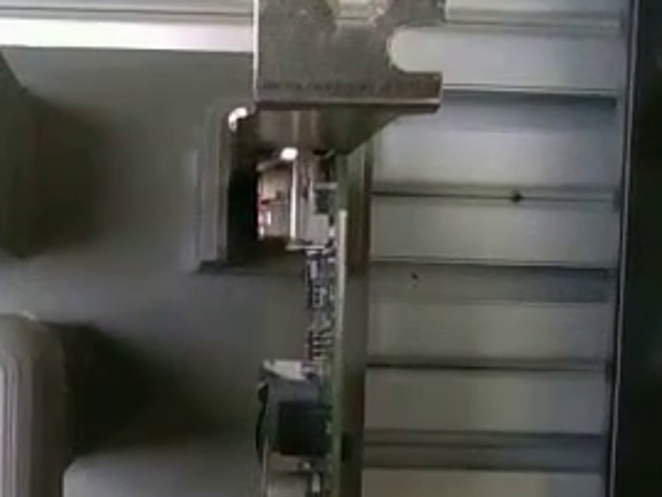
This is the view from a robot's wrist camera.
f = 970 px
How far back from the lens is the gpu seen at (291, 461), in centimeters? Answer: It's about 14.9 centimeters away.
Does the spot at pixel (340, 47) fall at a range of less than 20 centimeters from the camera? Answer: yes
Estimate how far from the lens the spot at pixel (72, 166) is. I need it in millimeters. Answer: The camera is 217 millimeters from the spot at pixel (72, 166).
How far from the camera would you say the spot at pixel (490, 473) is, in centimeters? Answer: The depth is 23.1 centimeters.
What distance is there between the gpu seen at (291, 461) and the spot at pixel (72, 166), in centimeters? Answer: Close to 10.0 centimeters.
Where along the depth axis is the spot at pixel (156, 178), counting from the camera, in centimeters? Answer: Roughly 22.0 centimeters from the viewpoint.
